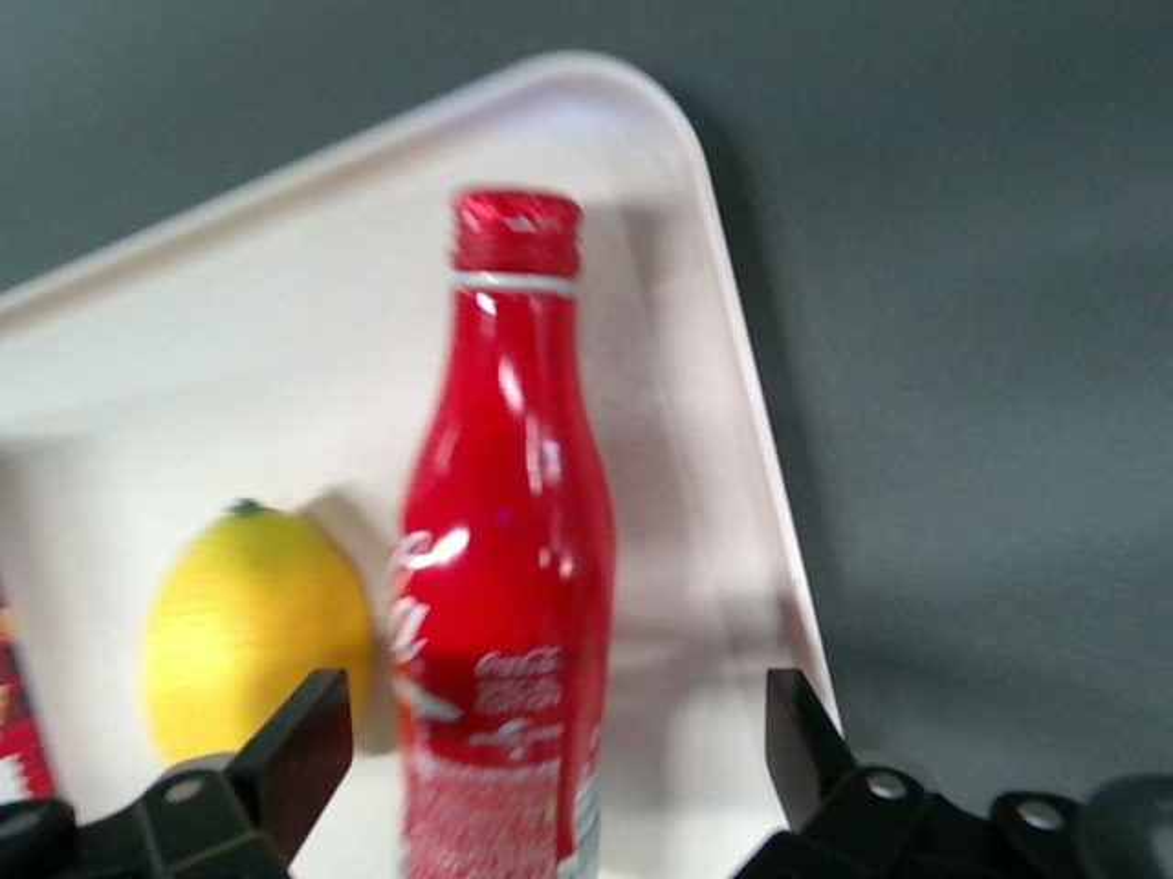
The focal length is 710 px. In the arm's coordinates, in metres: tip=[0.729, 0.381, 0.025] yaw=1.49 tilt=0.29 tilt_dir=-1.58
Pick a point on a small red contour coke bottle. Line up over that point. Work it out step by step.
Small red contour coke bottle: at (504, 605)
Going straight down, the gripper lands at: (550, 682)
Gap right in the picture ~ -0.005 m
Gap up in the picture ~ 0.022 m
Picture right, in the arm's axes = (cos(yaw), sin(yaw)) = (cos(1.49), sin(1.49)) = (0.081, 0.997)
Picture up, in the arm's axes = (-sin(yaw), cos(yaw)) = (-0.997, 0.081)
Move = gap right * picture right + gap up * picture up = -0.005 * (0.081, 0.997) + 0.022 * (-0.997, 0.081) = (-0.022, -0.003) m
Target = tip + move = (0.729, 0.381) + (-0.022, -0.003) = (0.707, 0.378) m
Length of the move = sqrt((-0.022)**2 + (-0.003)**2) = 0.022 m
Lined up before the move (within 0.02 m)? 0.022 >= 0.02, so no
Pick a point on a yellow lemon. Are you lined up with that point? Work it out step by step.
Yellow lemon: at (255, 627)
Going straight down, the gripper lands at: (550, 682)
Gap right in the picture ~ -0.073 m
Gap up in the picture ~ 0.007 m
Picture right, in the arm's axes = (cos(yaw), sin(yaw)) = (cos(1.49), sin(1.49)) = (0.081, 0.997)
Picture up, in the arm's axes = (-sin(yaw), cos(yaw)) = (-0.997, 0.081)
Move = gap right * picture right + gap up * picture up = -0.073 * (0.081, 0.997) + 0.007 * (-0.997, 0.081) = (-0.013, -0.072) m
Target = tip + move = (0.729, 0.381) + (-0.013, -0.072) = (0.716, 0.309) m
Length of the move = sqrt((-0.013)**2 + (-0.072)**2) = 0.073 m
Lined up (within 0.02 m)? 0.073 >= 0.02, so no
